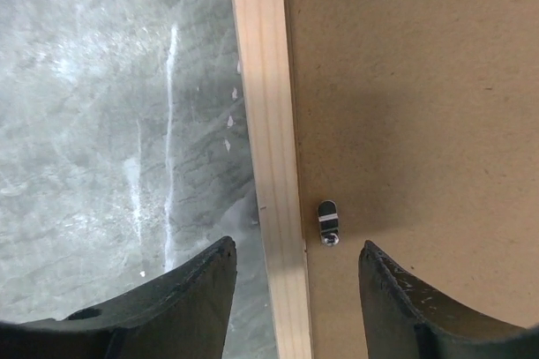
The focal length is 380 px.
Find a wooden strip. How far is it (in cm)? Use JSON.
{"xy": [271, 58], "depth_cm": 12.7}
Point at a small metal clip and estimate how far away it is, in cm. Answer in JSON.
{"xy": [328, 208], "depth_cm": 16.2}
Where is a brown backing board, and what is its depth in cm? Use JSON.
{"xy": [491, 100], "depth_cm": 15.7}
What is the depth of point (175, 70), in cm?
13.1
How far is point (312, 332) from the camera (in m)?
0.192
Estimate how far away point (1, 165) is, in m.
0.131
